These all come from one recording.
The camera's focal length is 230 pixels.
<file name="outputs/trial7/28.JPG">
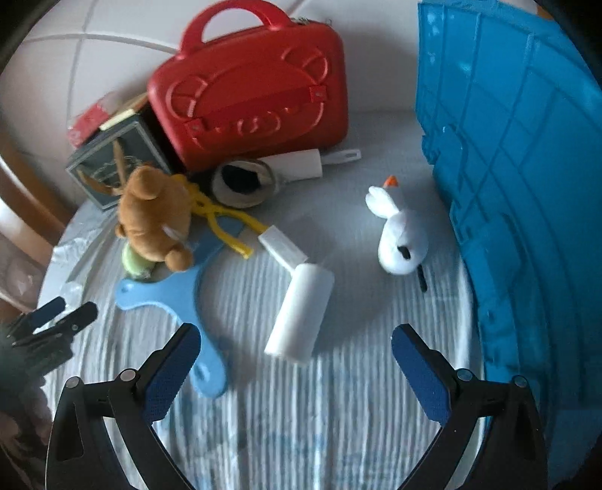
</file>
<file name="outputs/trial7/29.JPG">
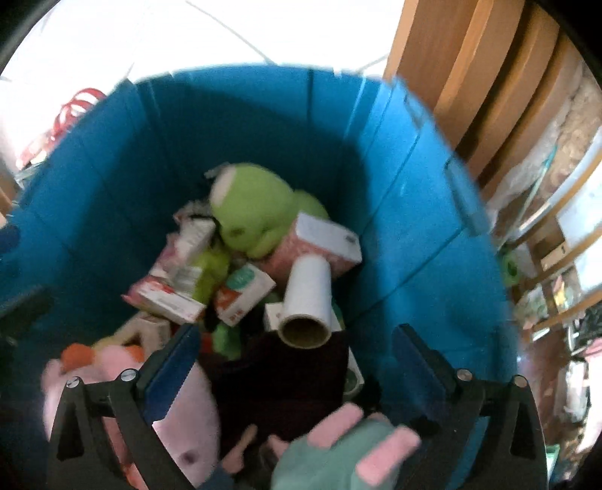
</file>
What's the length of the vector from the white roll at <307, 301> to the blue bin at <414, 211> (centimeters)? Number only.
12.0

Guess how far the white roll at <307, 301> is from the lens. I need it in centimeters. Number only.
20.1

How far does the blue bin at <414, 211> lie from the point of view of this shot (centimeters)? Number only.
17.1

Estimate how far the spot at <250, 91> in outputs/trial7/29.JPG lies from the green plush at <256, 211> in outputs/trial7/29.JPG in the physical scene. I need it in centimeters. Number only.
16.5

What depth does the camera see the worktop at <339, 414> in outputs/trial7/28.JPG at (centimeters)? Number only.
19.3

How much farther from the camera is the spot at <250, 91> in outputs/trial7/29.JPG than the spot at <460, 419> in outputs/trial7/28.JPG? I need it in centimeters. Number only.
20.2

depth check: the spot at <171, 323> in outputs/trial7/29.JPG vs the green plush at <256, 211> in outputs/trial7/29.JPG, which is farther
green plush at <256, 211> in outputs/trial7/29.JPG

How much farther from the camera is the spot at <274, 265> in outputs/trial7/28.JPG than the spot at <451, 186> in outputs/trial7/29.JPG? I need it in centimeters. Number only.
15.6

